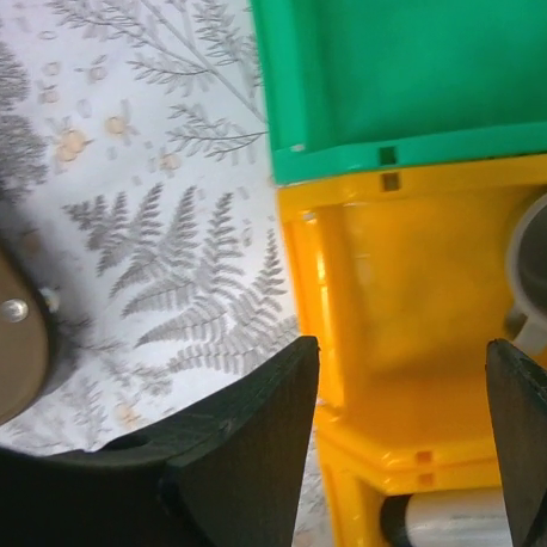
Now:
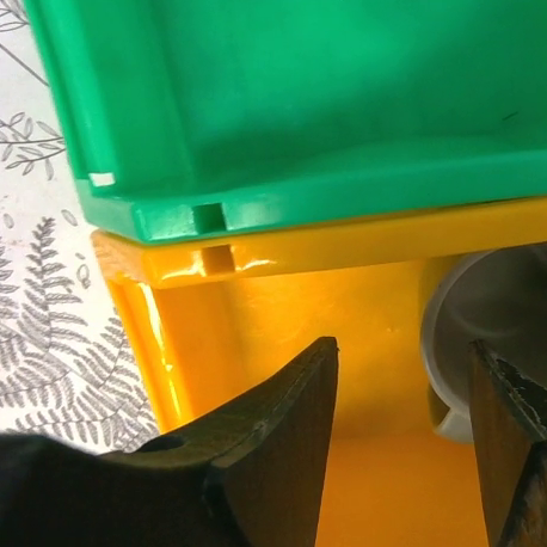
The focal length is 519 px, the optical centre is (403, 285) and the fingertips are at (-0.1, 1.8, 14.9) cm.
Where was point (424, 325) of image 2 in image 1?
[511, 252]
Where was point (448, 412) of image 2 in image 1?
[525, 322]
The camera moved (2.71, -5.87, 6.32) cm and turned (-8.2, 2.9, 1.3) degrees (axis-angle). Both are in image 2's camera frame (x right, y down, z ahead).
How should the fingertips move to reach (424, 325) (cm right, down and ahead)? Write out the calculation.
Same point in image 1: (511, 252)
Lens distortion: small
With the camera's turn undone = (511, 252) rotated by (8.2, -2.9, -1.3) degrees = (484, 175)
Disparity in y = 175 − 325 = -150 px
Pixels from centre = 175 − 285 = -110 px
Depth = (focal length × move down − pixels from centre × move ahead) ÷ disparity = (519 × (-5.87) − (-110) × 6.32) ÷ (-150) = (-3046.53 − (-695.2)) ÷ (-150) = -2351.33 ÷ (-150) = 15.7 cm
Right of the camera = (x − centre x) × depth ÷ focal length = (424 − 403) × 15.7 ÷ 519 = 0.6 cm
Down from the camera = (y − centre y) × depth ÷ focal length = (325 − 285) × 15.7 ÷ 519 = 1.2 cm
Offset = (right, down, depth) − fingertips = (0.6, 1.2, 15.7) − (-0.1, 1.8, 14.9) = (0.7, -0.6, 0.8) cm
If I closed now, would that point be between the fingertips? maybe
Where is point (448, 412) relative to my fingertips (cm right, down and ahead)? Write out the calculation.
Same point in image 1: (525, 322)
Lens distortion: small
With the camera's turn undone = (525, 322) rotated by (8.2, -2.9, -1.3) degrees = (498, 245)
Disparity in y = 245 − 412 = -167 px
Pixels from centre = 245 − 285 = -40 px
Depth = (focal length × move down − pixels from centre × move ahead) ÷ disparity = (519 × (-5.87) − (-40) × 6.32) ÷ (-167) = (-3046.53 − (-252.8)) ÷ (-167) = -2793.73 ÷ (-167) = 16.7 cm
Right of the camera = (x − centre x) × depth ÷ focal length = (448 − 403) × 16.7 ÷ 519 = 1.4 cm
Down from the camera = (y − centre y) × depth ÷ focal length = (412 − 285) × 16.7 ÷ 519 = 4.1 cm
Offset = (right, down, depth) − fingertips = (1.4, 4.1, 16.7) − (-0.1, 1.8, 14.9) = (1.5, 2.3, 1.8) cm
If I closed now, would that point be between the fingertips? no
